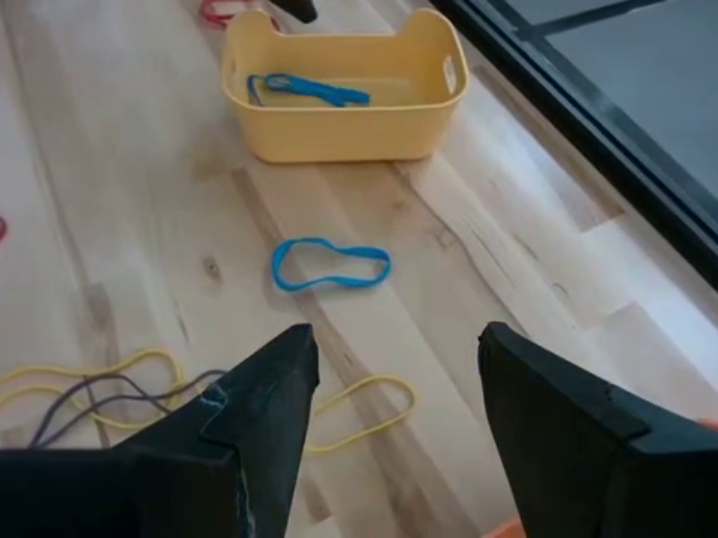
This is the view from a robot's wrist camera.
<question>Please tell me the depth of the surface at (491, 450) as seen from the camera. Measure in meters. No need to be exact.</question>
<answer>Around 0.25 m.</answer>
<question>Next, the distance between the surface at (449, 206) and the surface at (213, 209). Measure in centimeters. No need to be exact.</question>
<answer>Roughly 16 cm in a straight line.</answer>
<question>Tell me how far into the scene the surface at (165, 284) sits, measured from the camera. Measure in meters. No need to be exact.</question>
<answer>I'd say 0.29 m.</answer>
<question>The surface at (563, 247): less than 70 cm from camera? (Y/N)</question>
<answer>Y.</answer>
